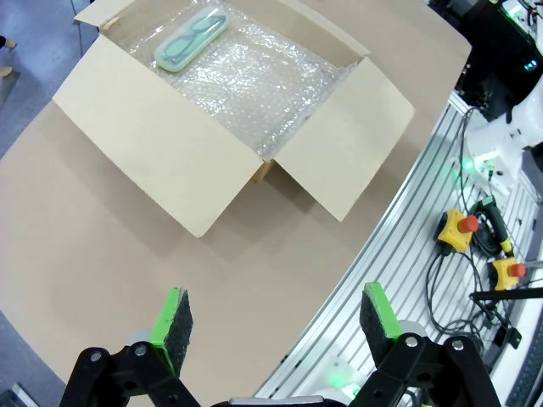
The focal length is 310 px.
please estimate depth for the spot at (x=126, y=119)
(in metres) Tell me briefly.

I'd say 0.376 m.

Along the viewing direction, how far away is the spot at (x=125, y=275) (metres)? Tell me briefly.

The depth is 0.413 m.

Which of the spot at (x=301, y=242) or the spot at (x=357, y=347) is the shorter distance from the camera? Tell me briefly.

The nearer one is the spot at (x=301, y=242).

which is nearer, the spot at (x=14, y=121) or the spot at (x=242, y=182)
Tell me briefly.

The spot at (x=242, y=182) is closest.

What distance separates the spot at (x=73, y=84) from the camera (metres)? Tell me briefly.

Roughly 0.377 m from the viewpoint.

